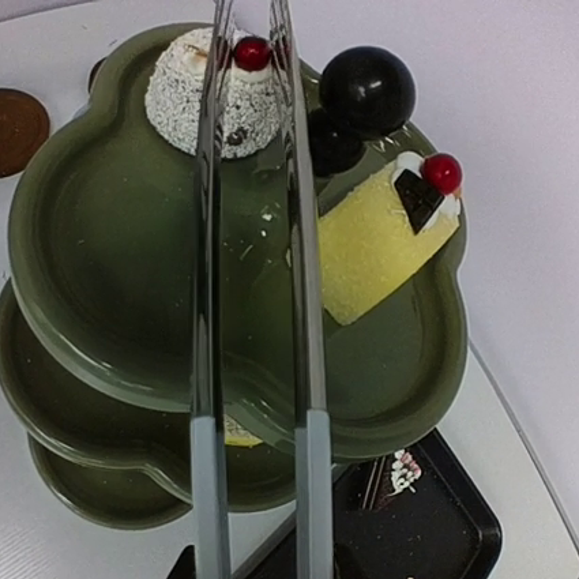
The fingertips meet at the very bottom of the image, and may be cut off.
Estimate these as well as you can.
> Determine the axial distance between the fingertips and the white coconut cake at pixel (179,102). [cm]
11.8 cm
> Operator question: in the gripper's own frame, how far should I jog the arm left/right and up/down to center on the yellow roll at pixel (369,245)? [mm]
Right by 34 mm, up by 46 mm
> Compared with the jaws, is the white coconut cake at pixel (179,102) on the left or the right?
Left
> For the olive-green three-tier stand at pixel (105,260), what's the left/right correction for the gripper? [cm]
Left by 5.3 cm
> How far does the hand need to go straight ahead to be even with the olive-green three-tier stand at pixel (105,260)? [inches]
3.3 in
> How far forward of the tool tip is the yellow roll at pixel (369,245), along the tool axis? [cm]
8.6 cm
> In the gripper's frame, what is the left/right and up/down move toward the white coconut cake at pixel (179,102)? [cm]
Left by 3.2 cm, up by 9.3 cm
